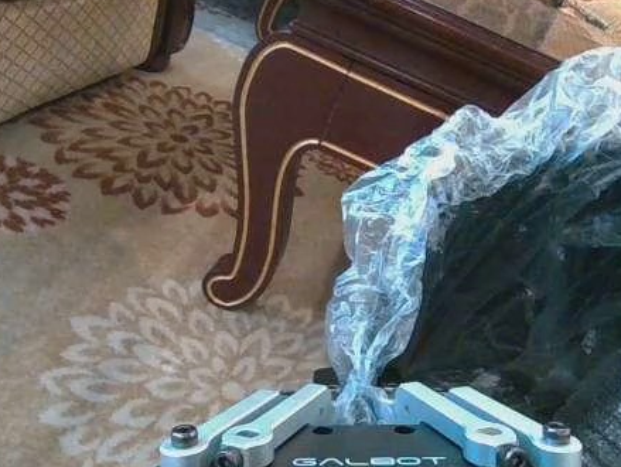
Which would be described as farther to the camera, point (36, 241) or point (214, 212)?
point (214, 212)

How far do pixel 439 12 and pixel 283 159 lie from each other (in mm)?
256

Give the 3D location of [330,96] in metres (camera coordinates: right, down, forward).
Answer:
(0.023, -0.159, 0.654)

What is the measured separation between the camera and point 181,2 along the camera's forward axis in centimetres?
136.6

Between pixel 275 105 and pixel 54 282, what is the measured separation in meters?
0.40

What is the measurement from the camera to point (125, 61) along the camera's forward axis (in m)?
1.27

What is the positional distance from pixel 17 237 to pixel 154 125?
0.48m

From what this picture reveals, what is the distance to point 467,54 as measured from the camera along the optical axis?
56.9cm

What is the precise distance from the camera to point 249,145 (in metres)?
0.71

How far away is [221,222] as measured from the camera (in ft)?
3.37

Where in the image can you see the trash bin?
[603,269]

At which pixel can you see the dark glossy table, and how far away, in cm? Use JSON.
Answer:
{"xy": [334, 43], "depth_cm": 62.3}

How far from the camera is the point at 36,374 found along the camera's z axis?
0.65 metres

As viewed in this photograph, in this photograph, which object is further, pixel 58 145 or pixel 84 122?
pixel 84 122

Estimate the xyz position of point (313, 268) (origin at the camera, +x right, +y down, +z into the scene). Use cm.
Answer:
(0.6, 6.3, 101.0)

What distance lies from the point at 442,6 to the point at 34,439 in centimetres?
62.6

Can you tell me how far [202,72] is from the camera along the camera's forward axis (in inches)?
61.28

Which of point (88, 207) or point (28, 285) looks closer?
point (28, 285)

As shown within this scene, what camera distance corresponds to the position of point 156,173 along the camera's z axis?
1082 mm
